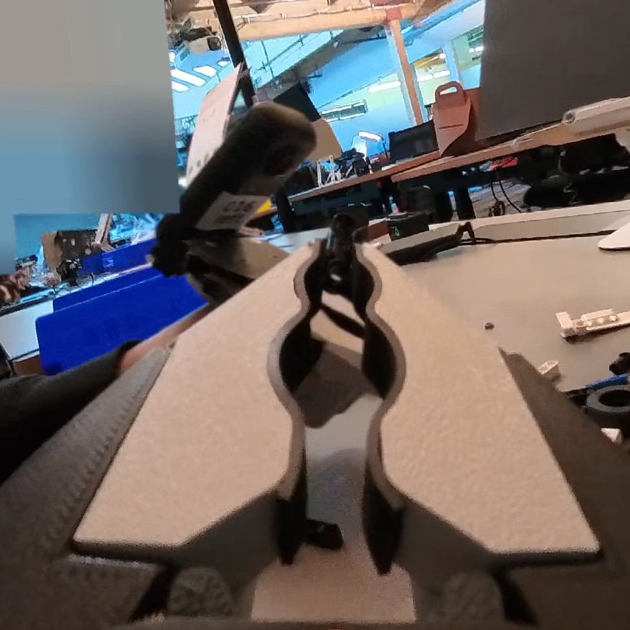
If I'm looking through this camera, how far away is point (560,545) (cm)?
Approximately 6.4 cm.
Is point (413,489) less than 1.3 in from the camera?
No.
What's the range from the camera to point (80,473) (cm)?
Approximately 7.5 cm.
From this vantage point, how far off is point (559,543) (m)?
Approximately 0.064 m.
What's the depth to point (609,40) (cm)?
Approximately 48.6 cm.
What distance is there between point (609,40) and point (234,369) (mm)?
Approximately 560 mm.
